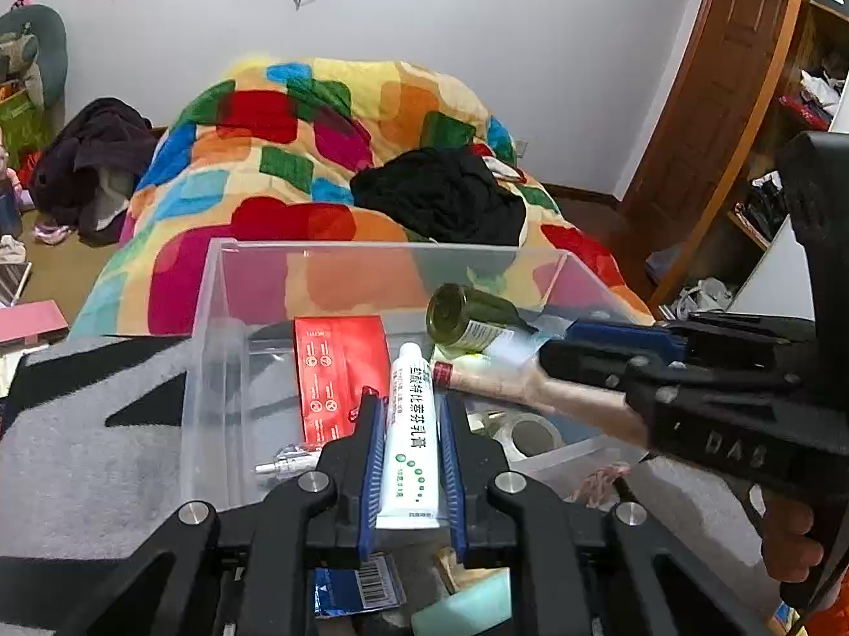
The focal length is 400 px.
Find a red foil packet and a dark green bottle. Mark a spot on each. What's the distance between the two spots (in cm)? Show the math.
Red foil packet: at (340, 354), depth ~ 22.5 cm
Dark green bottle: at (465, 317), depth ~ 24.4 cm
Gap across the image ~ 7.7 cm
Depth gap = 24.4 - 22.5 = 1.9 cm
Total distance = sqrt(gap across the image**2 + depth gap**2) = sqrt(7.7**2 + 1.9**2) = 7.9 cm
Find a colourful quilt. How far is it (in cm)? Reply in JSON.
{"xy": [261, 157], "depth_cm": 59.8}
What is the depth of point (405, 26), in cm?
135.7
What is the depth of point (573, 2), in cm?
136.5
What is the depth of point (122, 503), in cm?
13.7
